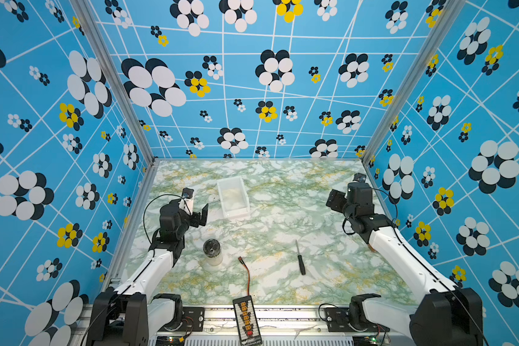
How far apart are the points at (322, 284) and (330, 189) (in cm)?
45.0
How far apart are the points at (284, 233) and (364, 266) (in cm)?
32.4
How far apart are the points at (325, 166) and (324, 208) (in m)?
0.262
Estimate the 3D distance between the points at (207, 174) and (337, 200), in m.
0.654
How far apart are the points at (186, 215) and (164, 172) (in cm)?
49.9
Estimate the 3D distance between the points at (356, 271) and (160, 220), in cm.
73.6
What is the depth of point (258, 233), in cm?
95.4
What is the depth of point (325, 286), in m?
0.819
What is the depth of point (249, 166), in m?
1.197
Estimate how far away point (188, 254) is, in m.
0.898
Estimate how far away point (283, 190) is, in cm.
109.4
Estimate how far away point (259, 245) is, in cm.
91.8
